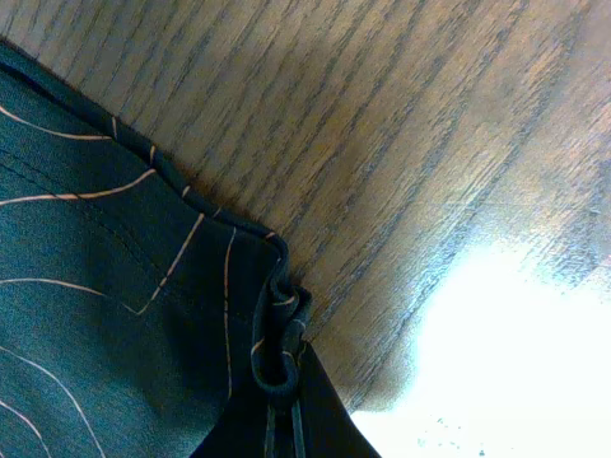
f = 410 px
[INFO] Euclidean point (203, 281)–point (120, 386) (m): 0.037
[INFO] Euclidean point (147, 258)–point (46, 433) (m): 0.061
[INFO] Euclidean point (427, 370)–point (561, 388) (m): 0.029
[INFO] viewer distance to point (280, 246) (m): 0.090
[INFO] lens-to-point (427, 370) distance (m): 0.095
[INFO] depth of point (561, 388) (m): 0.093
